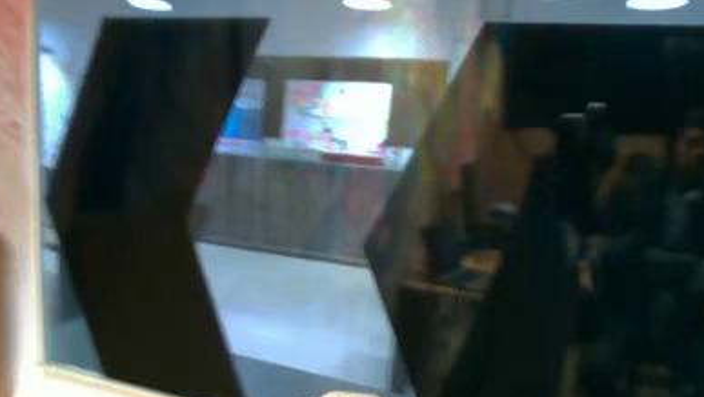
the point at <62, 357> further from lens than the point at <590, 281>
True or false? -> true
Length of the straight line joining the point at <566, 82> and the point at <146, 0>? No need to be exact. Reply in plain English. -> Roughly 44 centimeters.
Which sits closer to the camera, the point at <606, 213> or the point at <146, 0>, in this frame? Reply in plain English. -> It looks like the point at <606, 213> is nearer.
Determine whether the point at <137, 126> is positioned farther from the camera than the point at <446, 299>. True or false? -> true
